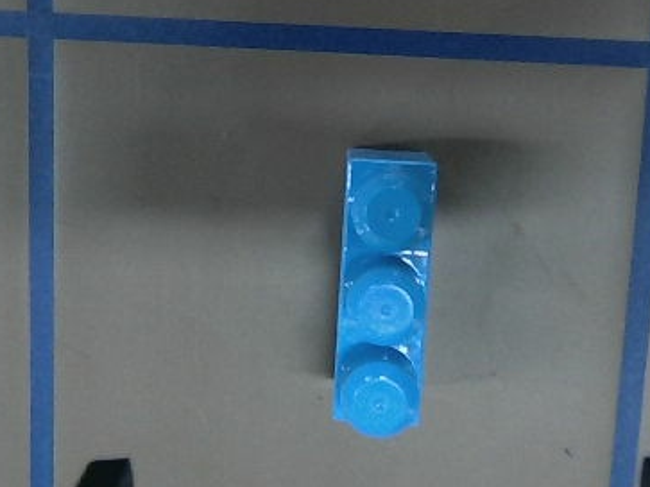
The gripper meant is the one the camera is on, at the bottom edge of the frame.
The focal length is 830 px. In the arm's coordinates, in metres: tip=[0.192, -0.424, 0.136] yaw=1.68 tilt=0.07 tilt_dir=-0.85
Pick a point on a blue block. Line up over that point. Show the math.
Blue block: pixel (382, 292)
Going straight down, the gripper lands at: (385, 308)
Error right in the picture ≈ -0.001 m
Error up in the picture ≈ 0.005 m
Picture right, in the arm's axes = (cos(yaw), sin(yaw)) = (cos(1.68), sin(1.68)) = (-0.109, 0.994)
Picture up, in the arm's axes = (-sin(yaw), cos(yaw)) = (-0.994, -0.109)
Move = error right × picture right + error up × picture up = -0.001 × (-0.109, 0.994) + 0.005 × (-0.994, -0.109) = (-0.005, -0.002) m
Target = tip + move = (0.192, -0.424) + (-0.005, -0.002) = (0.187, -0.426) m
Distance to move = √((-0.005)² + (-0.002)²) = 0.005 m
Already lined up (within 0.02 m)? 0.005 < 0.02, so yes
